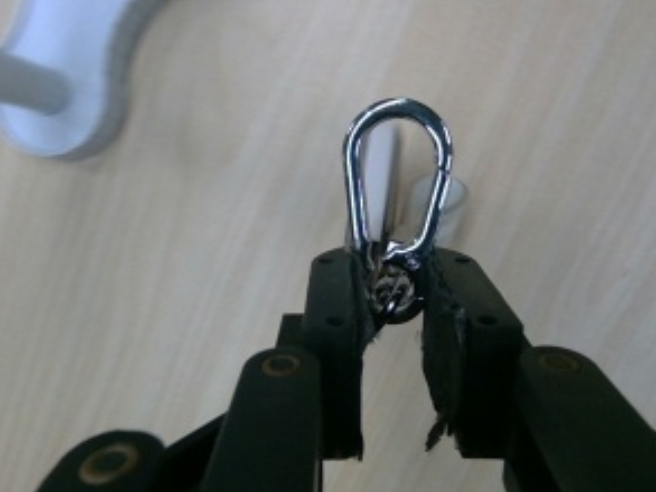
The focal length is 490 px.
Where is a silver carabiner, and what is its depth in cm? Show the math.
Pixel: (401, 256)
Edge pixels: (395, 99), (403, 269)
Span in the image = sqrt((403 - 395)^2 + (269 - 99)^2) = 170 px
Physical span ≈ 3.7 cm
Distance = focal length * physical span / span in the image = 490 * 3.7 / 170 = 10.7 cm
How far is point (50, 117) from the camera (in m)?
0.22
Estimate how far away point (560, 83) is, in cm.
20.5
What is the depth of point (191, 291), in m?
0.23
